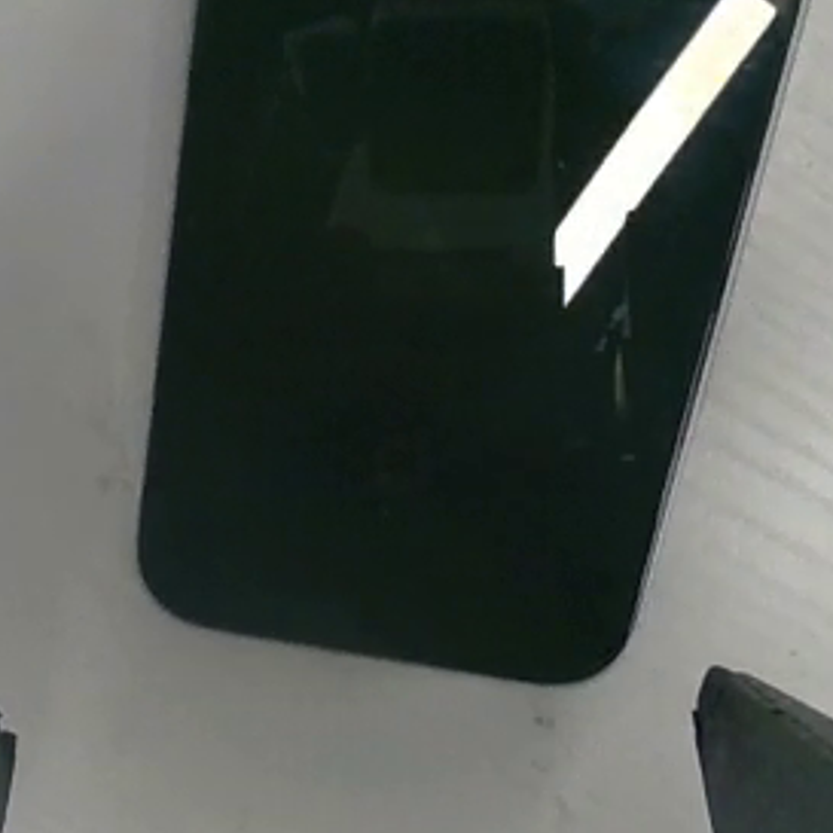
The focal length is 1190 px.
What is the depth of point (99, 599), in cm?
17.5
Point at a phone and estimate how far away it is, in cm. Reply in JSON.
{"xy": [492, 41], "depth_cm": 14.3}
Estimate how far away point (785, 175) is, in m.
0.152
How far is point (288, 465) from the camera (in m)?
0.164
